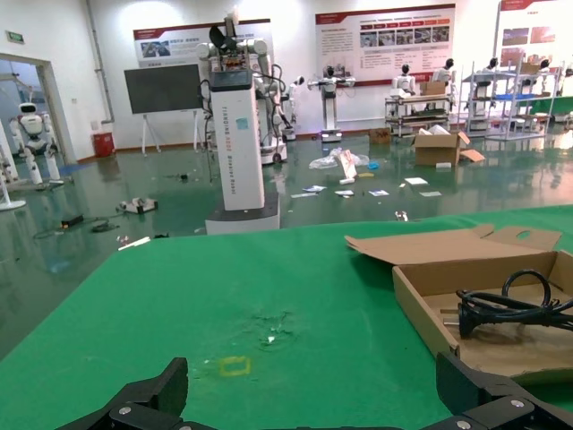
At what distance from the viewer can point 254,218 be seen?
2.30m

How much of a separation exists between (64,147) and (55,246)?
3745 mm

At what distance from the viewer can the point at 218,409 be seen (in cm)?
35.2

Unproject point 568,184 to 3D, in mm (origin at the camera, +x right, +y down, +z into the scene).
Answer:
(2628, -261, 3203)

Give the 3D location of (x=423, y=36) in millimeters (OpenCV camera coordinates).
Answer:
(2355, -2979, 5862)

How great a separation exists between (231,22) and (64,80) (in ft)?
13.59

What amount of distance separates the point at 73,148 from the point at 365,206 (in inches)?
201.64

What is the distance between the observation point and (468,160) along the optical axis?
168.40 inches

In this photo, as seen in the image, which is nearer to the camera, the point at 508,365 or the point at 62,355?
the point at 508,365

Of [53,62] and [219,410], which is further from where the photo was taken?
[53,62]

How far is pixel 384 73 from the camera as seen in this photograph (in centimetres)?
607.1

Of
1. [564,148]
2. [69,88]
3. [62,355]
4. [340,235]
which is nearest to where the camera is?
[62,355]

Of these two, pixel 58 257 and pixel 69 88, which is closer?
pixel 58 257

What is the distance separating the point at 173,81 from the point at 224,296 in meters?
6.11

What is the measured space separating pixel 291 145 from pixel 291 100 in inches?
31.00

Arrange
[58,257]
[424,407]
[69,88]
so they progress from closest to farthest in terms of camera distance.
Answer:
[424,407], [58,257], [69,88]

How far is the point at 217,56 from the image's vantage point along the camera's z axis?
9.901ft

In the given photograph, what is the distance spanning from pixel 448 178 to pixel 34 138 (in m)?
5.10

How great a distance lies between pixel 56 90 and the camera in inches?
214.36

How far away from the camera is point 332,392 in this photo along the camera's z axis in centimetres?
36.2

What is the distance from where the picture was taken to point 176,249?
2.393ft

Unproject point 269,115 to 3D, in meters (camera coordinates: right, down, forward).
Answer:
(-0.183, -1.198, 4.293)

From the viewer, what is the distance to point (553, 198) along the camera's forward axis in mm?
2936
